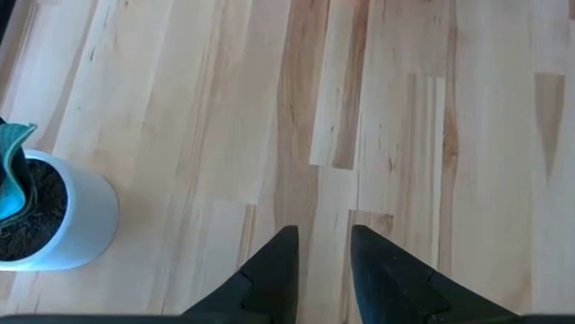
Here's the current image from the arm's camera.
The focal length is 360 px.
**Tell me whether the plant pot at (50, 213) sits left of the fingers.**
yes

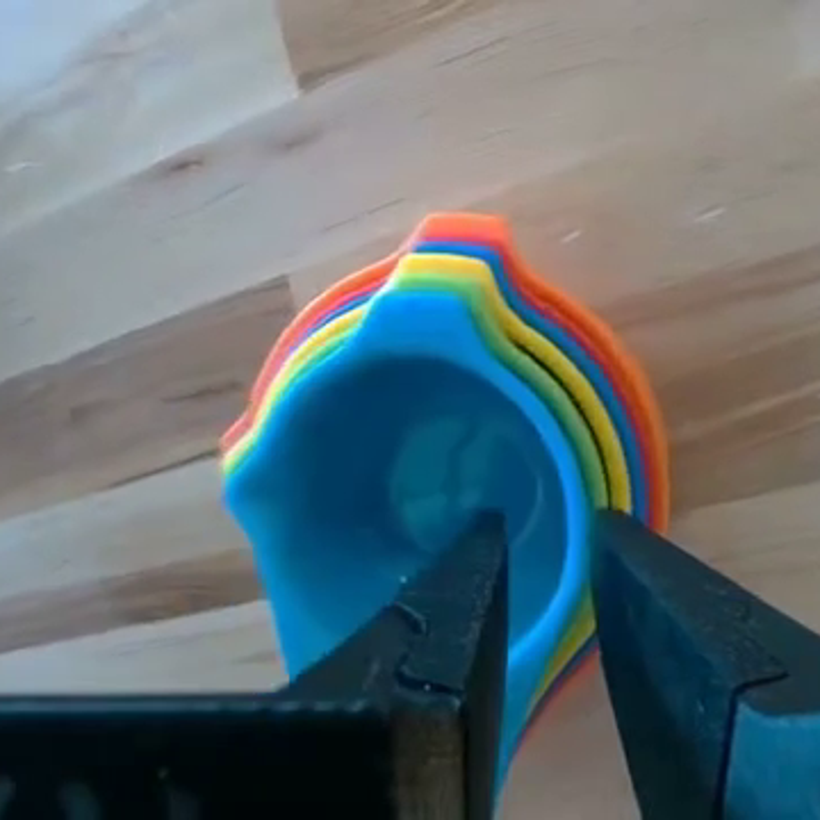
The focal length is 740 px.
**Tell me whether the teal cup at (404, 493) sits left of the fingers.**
yes

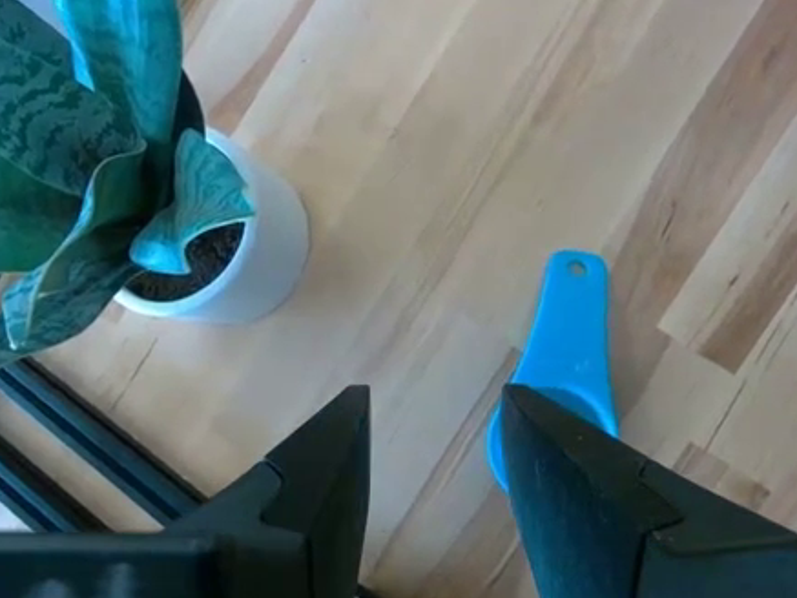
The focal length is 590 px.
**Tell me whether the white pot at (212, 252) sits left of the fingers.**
yes

